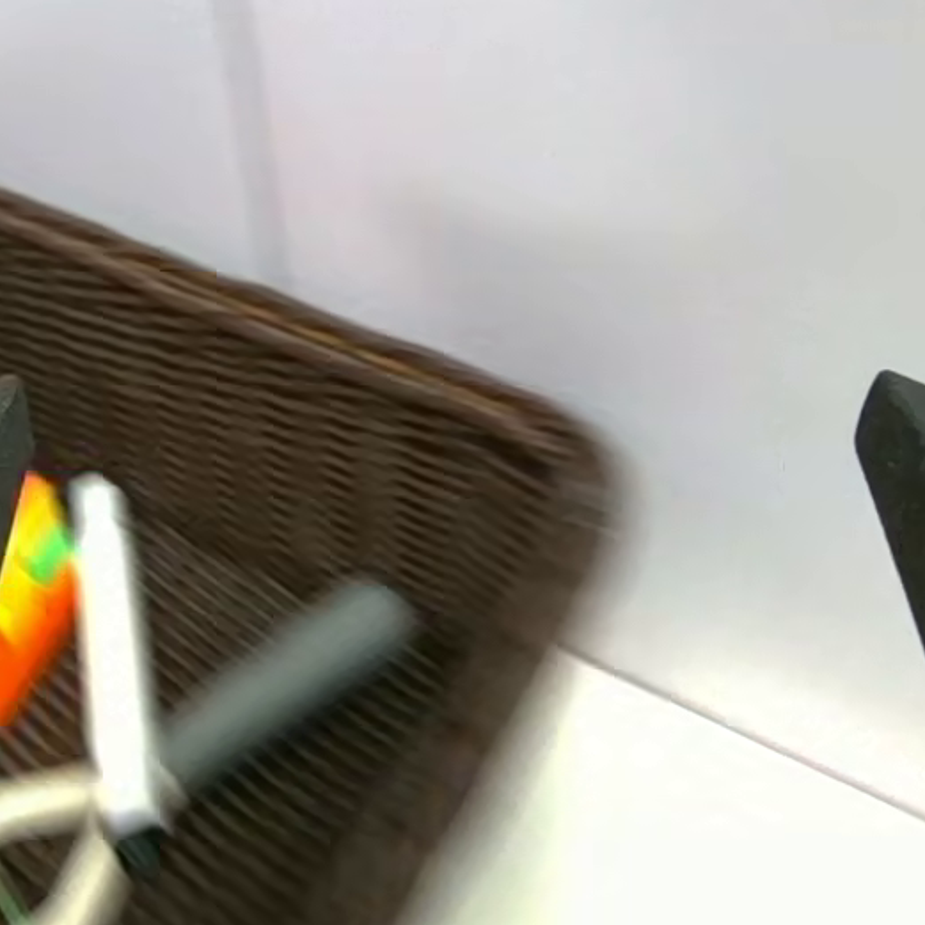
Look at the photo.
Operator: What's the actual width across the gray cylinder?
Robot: Around 2.6 cm, I'd say.
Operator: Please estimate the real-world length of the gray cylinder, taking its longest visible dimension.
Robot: 8.7 cm, roughly.
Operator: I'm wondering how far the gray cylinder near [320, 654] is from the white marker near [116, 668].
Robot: Roughly 6.0 cm in a straight line.
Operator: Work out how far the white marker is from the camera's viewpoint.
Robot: I'd estimate 33.9 cm.
